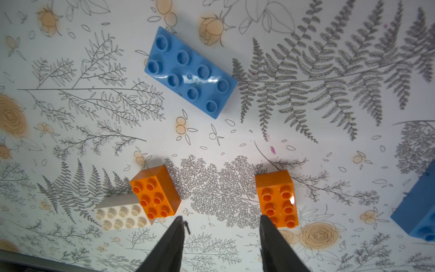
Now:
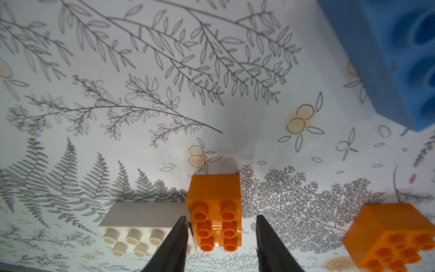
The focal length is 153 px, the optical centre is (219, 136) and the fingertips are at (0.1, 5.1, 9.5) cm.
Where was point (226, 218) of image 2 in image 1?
[149, 189]
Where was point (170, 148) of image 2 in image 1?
[124, 155]
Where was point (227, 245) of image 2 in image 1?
[160, 211]
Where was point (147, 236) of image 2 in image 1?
[118, 211]
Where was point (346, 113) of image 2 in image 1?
[202, 117]
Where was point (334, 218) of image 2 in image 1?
[243, 191]
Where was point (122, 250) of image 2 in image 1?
[108, 225]
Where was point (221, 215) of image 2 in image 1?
[146, 188]
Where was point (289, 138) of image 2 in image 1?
[181, 137]
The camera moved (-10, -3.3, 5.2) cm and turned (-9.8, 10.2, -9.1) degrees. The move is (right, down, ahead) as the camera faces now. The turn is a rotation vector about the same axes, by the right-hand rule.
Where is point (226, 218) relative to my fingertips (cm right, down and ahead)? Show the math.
Same point in image 1: (149, 189)
Lens distortion: small
With the camera's turn undone = (149, 189) rotated by (9.8, -10.2, 9.1) degrees = (110, 151)
Parallax in x = 110 - 226 = -116 px
Pixels from centre = 110 - 219 = -109 px
Depth = (focal length * move right - pixels from centre * move ahead) / parallax = (153 * (-10) - (-109) * 5.2) / (-116) = (-1530 - (-566.8)) / (-116) = -963.2 / (-116) = 8.3 cm
Right of the camera ≈ 0.4 cm
Down from the camera ≈ 4.1 cm
From the fingertips = (right, down, depth) - fingertips = (0.4, 4.1, 8.3) - (0.1, 5.1, 9.5) = (0.3, -1.0, -1.2) cm
Is that point where the fingertips would close? maybe
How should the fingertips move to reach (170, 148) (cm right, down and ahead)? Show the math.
Same point in image 1: (124, 155)
Lens distortion: small
With the camera's turn undone = (124, 155) rotated by (9.8, -10.2, 9.1) degrees = (81, 110)
Parallax in x = 81 - 170 = -89 px
Pixels from centre = 81 - 219 = -138 px
Depth = (focal length * move right - pixels from centre * move ahead) / parallax = (153 * (-10) - (-138) * 5.2) / (-89) = (-1530 - (-717.6)) / (-89) = -812.4 / (-89) = 9.1 cm
Right of the camera = (x - centre x) * depth / focal length = (170 - 219) * 9.1 / 153 = -2.9 cm
Down from the camera = (y - centre y) * depth / focal length = (148 - 136) * 9.1 / 153 = 0.7 cm
From the fingertips = (right, down, depth) - fingertips = (-2.9, 0.7, 9.1) - (0.1, 5.1, 9.5) = (-3.0, -4.4, -0.4) cm
Is that point where the fingertips would close? no
